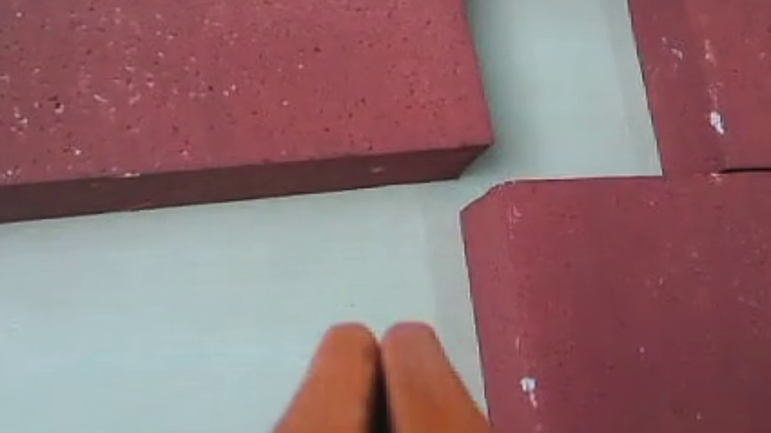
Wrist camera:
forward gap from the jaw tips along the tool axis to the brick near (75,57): 23.7cm
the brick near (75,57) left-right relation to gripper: left
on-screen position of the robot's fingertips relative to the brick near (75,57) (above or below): below
